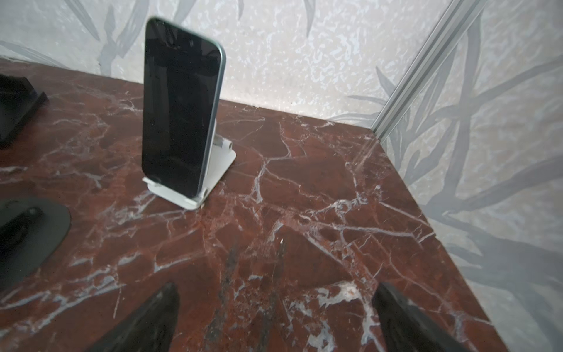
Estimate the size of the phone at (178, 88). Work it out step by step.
True span ~ 14.4 cm
Opposite edges: (163, 184), (188, 30)
Span in pixels = sqrt((188 - 163)**2 + (184 - 30)**2) = 156 px
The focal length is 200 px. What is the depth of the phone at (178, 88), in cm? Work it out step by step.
Distance from the camera = focal length * true span / span in pixels = 200 * 14.4 / 156 = 18.5 cm
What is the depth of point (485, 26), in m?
0.318
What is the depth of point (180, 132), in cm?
19.2
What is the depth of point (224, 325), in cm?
16.9
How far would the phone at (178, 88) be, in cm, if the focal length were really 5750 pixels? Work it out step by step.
Distance from the camera = focal length * true span / span in pixels = 5750 * 14.4 / 156 = 530.8 cm
